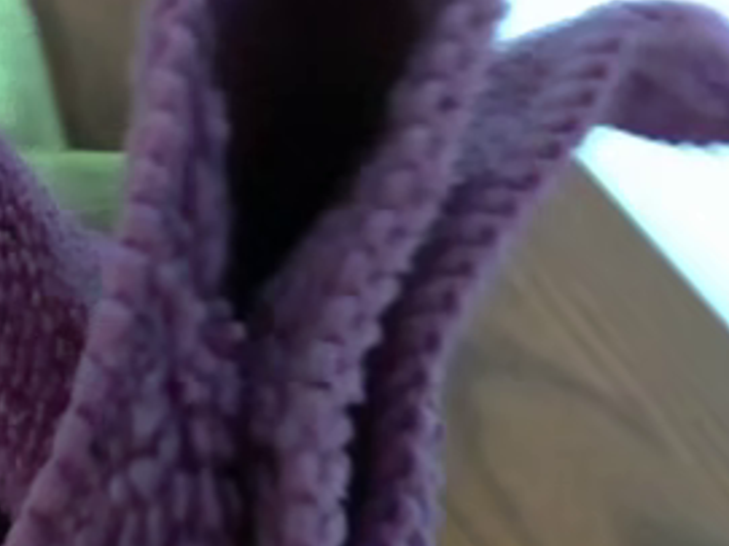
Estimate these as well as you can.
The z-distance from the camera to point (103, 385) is 6.1 centimetres.
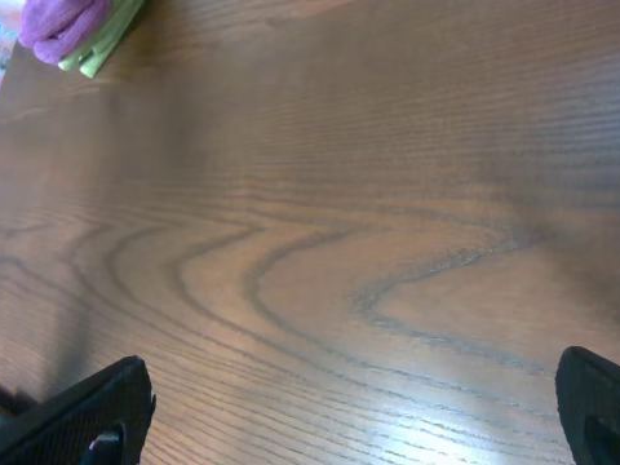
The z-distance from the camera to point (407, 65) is 26.6 centimetres.
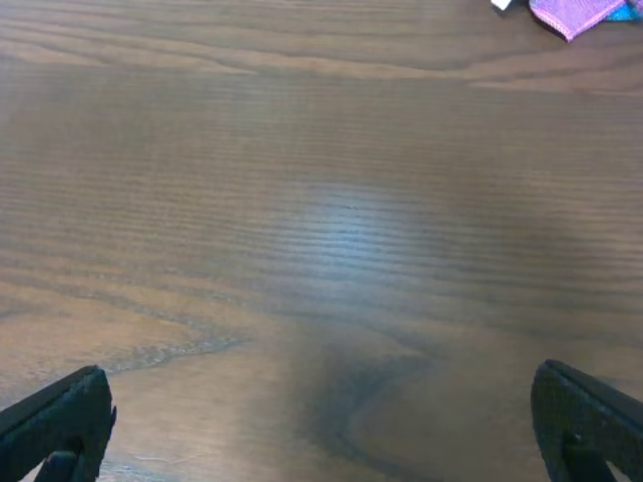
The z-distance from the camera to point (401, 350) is 19.1 centimetres.
